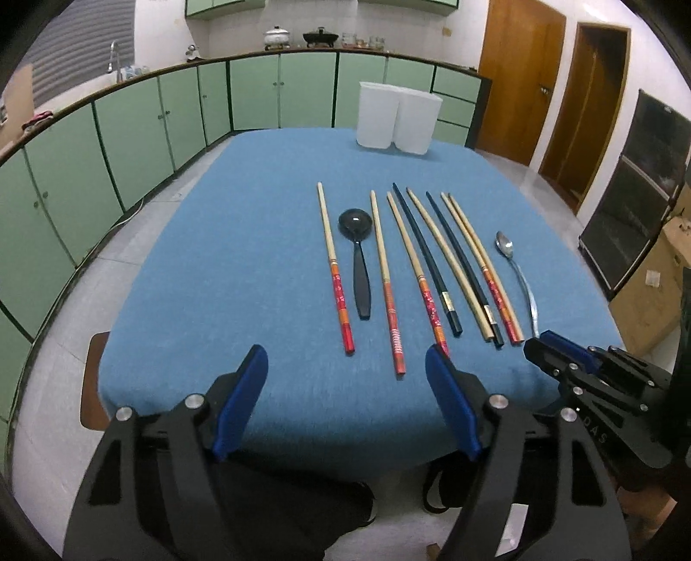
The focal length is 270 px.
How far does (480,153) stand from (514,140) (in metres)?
0.520

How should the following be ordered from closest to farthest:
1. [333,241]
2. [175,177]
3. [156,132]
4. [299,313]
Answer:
[299,313]
[333,241]
[156,132]
[175,177]

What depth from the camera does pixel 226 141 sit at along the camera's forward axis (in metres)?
1.875

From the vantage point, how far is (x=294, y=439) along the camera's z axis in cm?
14.3

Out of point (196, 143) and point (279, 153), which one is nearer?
point (279, 153)

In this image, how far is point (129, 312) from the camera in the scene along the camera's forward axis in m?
0.184

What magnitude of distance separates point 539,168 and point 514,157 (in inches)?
12.84

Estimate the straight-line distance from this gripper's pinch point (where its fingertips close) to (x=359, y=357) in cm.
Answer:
5.5

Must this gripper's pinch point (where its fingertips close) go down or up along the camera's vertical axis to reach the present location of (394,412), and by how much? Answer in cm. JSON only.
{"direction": "down", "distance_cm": 5.0}

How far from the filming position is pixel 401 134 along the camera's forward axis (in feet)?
1.459

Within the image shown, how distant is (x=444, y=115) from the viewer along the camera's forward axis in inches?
67.32

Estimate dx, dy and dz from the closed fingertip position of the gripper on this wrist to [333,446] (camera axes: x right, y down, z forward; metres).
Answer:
(-0.008, 0.067, 0.012)

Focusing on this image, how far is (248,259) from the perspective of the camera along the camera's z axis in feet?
0.779

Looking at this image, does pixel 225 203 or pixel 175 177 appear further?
pixel 175 177

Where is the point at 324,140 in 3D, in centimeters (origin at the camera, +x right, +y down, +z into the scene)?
(-4.5, -28.1, 46.9)

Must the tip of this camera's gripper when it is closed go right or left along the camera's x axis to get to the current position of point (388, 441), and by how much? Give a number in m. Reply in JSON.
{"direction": "right", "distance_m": 0.026}

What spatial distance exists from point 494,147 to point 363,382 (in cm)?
304.3

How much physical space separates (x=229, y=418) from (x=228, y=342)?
0.397 feet

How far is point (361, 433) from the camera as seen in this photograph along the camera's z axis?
147 mm

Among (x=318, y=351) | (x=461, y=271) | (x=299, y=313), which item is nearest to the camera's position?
(x=318, y=351)

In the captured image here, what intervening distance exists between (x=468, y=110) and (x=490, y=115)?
27.79 inches

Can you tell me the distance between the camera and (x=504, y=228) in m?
0.316

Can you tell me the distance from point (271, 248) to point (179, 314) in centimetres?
10.8

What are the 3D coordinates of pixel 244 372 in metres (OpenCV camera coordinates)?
(-0.040, 0.035, 0.093)

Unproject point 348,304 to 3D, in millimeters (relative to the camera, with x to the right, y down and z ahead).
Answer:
(1, 17, 212)

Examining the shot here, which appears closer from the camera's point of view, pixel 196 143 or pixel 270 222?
pixel 270 222

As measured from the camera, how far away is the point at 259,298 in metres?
0.209
